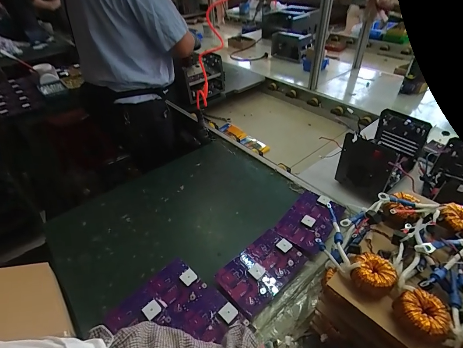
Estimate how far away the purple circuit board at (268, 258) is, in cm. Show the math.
Edges: (235, 306), (294, 246)
Physical size ≈ 19.9 cm
Size in pixels = √((294 − 235)² + (306 − 246)²) = 84 px
Focal length ≈ 270 px
Depth = focal length × physical size / size in pixels = 270 × 19.9 / 84 = 64.0 cm
